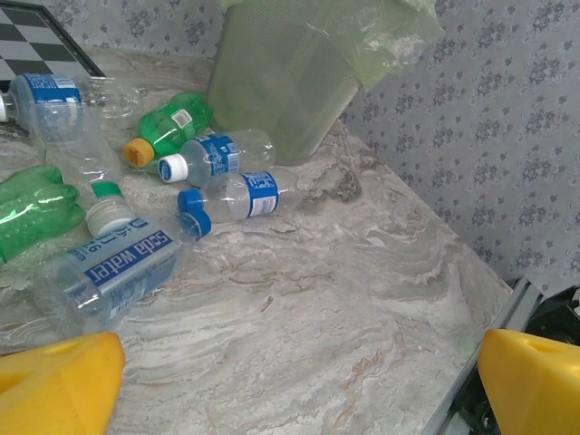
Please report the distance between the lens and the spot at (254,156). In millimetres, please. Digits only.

473

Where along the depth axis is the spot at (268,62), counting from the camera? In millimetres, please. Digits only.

456

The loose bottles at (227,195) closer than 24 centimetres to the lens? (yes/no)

No

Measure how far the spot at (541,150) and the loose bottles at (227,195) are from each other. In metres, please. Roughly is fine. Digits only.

0.58

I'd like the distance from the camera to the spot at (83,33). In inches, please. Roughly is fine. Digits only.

23

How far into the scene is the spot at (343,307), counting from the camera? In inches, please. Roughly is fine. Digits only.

17

